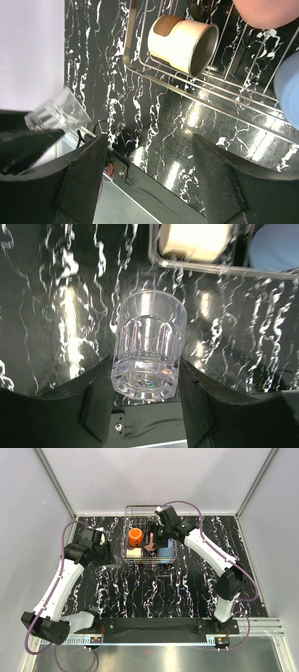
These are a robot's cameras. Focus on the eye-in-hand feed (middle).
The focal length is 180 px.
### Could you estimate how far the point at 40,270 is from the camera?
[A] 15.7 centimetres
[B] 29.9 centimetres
[B]

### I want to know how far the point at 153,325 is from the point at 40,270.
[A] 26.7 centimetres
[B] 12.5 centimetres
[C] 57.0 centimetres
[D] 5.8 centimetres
[A]

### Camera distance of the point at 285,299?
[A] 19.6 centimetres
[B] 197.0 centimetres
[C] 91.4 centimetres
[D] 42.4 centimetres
[D]

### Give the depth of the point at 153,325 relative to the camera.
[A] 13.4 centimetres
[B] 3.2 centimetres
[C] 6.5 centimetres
[A]

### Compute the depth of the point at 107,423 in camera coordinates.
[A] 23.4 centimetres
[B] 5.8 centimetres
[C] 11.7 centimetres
[C]

